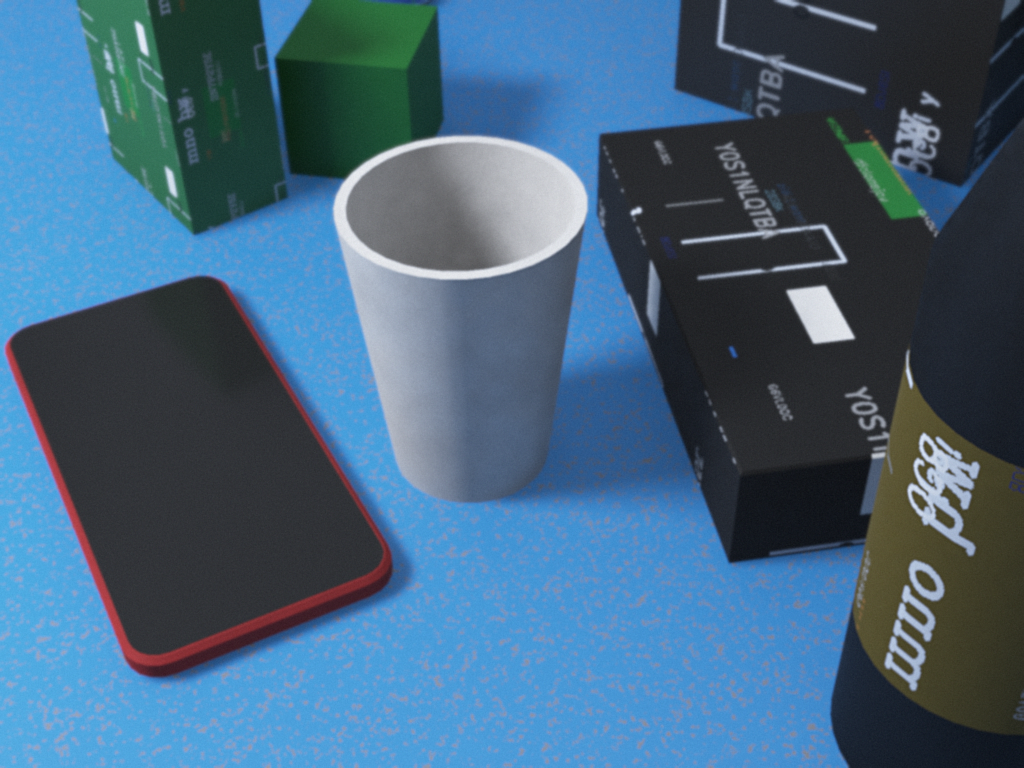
The distance between the lens and pixel (321, 447) is 0.415 metres.
distance from the phone at (192, 475) to the cup at (468, 328) is roughly 0.104 metres
The direct distance between the box at (771, 311) and pixel (56, 37) works out to 0.375 metres.
Looking through the camera, the phone at (192, 475) is about 0.407 metres away.
The box at (771, 311) has a depth from the camera of 0.416 metres.
